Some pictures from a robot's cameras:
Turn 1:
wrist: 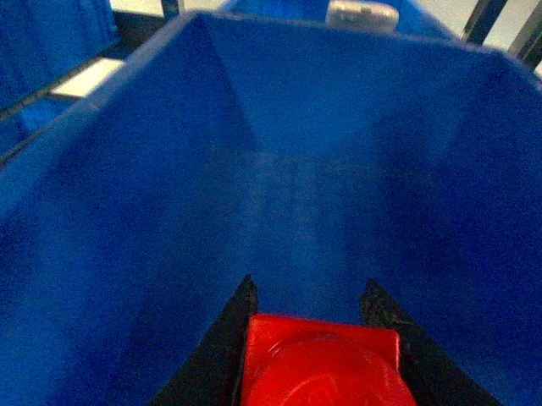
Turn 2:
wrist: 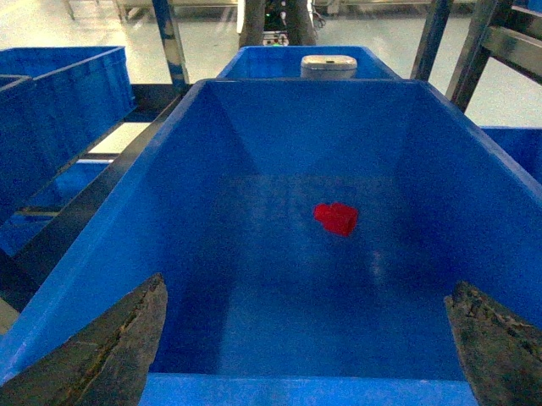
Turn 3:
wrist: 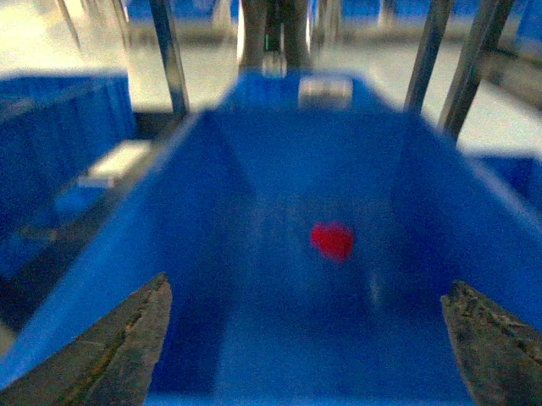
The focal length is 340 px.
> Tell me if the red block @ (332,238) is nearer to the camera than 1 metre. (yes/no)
yes
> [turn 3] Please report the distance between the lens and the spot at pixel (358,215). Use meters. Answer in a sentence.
The distance from the camera to the spot at pixel (358,215) comes out to 0.584 metres.
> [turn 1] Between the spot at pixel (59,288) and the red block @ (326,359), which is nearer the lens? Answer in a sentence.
Of the red block @ (326,359) and the spot at pixel (59,288), the shallower in depth is the red block @ (326,359).
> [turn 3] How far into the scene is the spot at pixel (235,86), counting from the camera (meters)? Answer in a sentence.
The scene depth at the spot at pixel (235,86) is 0.817 metres.
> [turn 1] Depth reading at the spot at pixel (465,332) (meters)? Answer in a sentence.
The distance from the camera to the spot at pixel (465,332) comes out to 0.307 metres.
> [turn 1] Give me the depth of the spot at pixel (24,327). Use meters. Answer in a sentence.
The depth of the spot at pixel (24,327) is 0.158 metres.
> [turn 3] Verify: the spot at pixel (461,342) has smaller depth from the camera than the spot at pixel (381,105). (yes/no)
yes
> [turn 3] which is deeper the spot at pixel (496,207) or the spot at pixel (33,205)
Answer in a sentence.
Between the spot at pixel (496,207) and the spot at pixel (33,205), the object deeper in the scene is the spot at pixel (33,205).
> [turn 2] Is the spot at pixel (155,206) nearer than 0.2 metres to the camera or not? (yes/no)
no
